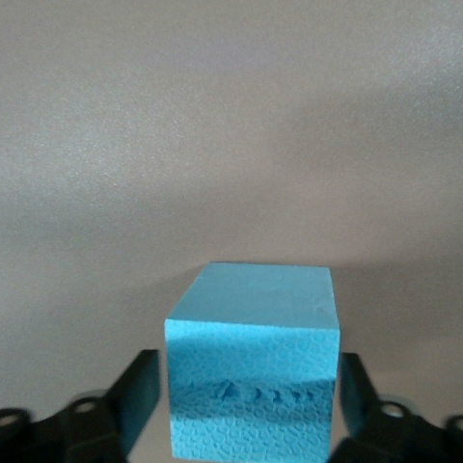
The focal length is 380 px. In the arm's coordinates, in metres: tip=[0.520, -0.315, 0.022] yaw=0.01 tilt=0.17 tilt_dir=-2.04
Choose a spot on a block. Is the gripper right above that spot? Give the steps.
Block: at (252, 332)
Where the gripper would land: (249, 377)
Offset right in the image ~ 0.007 m
Offset up in the image ~ 0.038 m
Image right, in the arm's axes = (cos(yaw), sin(yaw)) = (cos(0.01), sin(0.01)) = (1.000, 0.010)
Image up, in the arm's axes = (-sin(yaw), cos(yaw)) = (-0.010, 1.000)
Move = offset right * image right + offset up * image up = 0.007 * (1.000, 0.010) + 0.038 * (-0.010, 1.000) = (0.007, 0.038) m
Goal = tip + move = (0.520, -0.315) + (0.007, 0.038) = (0.527, -0.277) m
Length of the move = sqrt(0.007**2 + 0.038**2) = 0.039 m
Lined up (within 0.02 m)? 0.039 >= 0.02, so no
